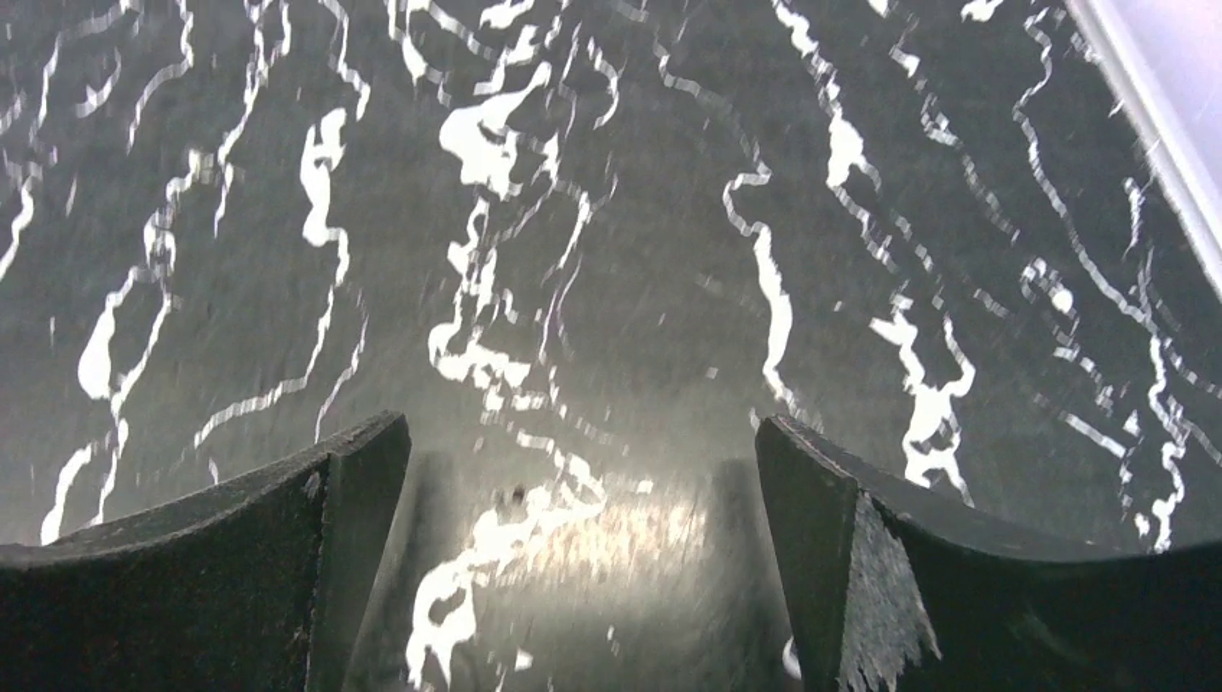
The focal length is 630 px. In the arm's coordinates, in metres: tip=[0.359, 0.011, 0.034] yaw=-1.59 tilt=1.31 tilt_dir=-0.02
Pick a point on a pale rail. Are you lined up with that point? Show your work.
Pale rail: pixel (1153, 101)
Going straight down, the gripper lands at: (580, 455)
Offset right in the image ≈ 0.214 m
Offset up in the image ≈ 0.135 m
Image right, in the arm's axes = (cos(yaw), sin(yaw)) = (cos(-1.59), sin(-1.59)) = (-0.019, -1.000)
Image up, in the arm's axes = (-sin(yaw), cos(yaw)) = (1.000, -0.019)
Move = offset right × image right + offset up × image up = 0.214 × (-0.019, -1.000) + 0.135 × (1.000, -0.019) = (0.131, -0.217) m
New position = tip + move = (0.359, 0.011) + (0.131, -0.217) = (0.490, -0.206) m
Length of the move = √(0.131² + (-0.217)²) = 0.253 m
Lined up (within 0.02 m)? 0.253 ≥ 0.02, so no
